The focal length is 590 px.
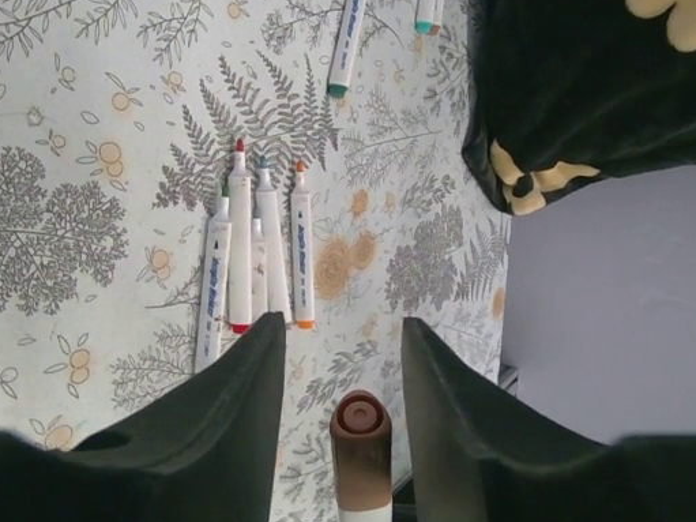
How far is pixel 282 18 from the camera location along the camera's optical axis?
344 mm

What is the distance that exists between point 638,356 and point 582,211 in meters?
0.197

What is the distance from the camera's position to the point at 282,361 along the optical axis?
0.134m

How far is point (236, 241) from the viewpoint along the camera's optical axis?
331 mm

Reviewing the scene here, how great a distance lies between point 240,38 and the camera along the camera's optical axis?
0.321m

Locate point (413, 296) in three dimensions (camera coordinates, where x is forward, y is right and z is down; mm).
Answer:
(540, 60, 32)

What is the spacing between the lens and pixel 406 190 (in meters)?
0.497

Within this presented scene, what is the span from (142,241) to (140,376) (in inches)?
2.75

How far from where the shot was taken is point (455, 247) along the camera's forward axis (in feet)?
1.972

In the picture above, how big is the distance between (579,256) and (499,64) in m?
0.310

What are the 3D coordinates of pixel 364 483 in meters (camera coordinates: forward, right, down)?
(0.125, 0.004, 0.047)

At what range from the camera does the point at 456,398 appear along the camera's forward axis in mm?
91

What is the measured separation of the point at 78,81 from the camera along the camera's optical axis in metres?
0.250

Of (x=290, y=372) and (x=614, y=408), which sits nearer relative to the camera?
(x=290, y=372)

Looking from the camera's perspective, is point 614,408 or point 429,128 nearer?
point 429,128

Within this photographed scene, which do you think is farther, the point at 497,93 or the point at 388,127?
the point at 497,93

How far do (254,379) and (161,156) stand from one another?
8.58 inches

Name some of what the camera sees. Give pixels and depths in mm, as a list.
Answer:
- black flowered cushion (673, 40): 455 mm
